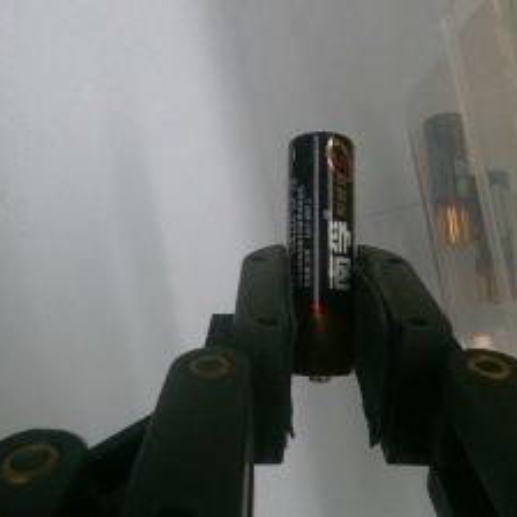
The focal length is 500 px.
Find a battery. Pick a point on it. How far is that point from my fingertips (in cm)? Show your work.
Where the fingertips would meet: at (320, 306), depth ≈ 11.2 cm
Battery: at (319, 151), depth ≈ 10.3 cm
Forward = object depth − fingertip depth = 10.3 − 11.2 = -0.9 cm
Right of the fingertips ≈ -0.1 cm
Down from the fingertips ≈ -3.2 cm
Straight-line distance = √(forward² + right² + down²) = √((-0.9)² + (-0.1)² + (-3.2)²) = 3.3 cm
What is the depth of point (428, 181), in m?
0.22
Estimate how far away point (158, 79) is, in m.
0.21
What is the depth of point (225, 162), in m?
0.21
